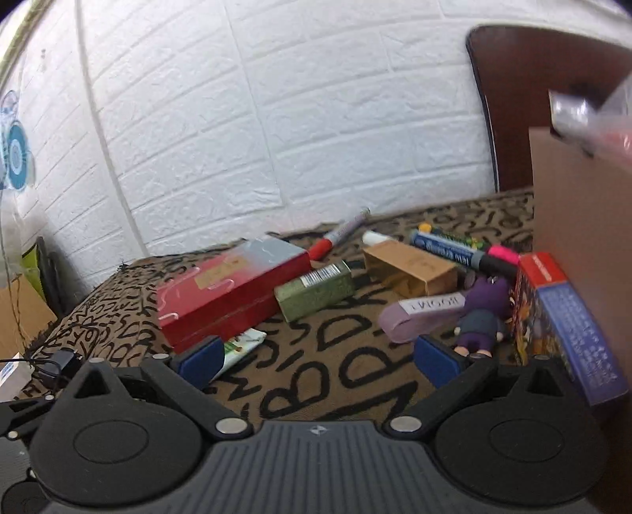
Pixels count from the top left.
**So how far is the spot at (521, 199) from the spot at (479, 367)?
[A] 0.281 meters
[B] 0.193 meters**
[A]

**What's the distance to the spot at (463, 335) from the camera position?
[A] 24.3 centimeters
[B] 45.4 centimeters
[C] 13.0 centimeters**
[C]

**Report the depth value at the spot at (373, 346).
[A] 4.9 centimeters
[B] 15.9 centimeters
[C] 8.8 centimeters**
[B]

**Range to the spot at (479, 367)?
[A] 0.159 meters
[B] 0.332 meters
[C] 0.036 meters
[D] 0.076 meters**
[D]

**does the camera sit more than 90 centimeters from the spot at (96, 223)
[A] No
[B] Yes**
[A]

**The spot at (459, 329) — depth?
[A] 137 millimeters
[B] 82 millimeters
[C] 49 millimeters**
[A]

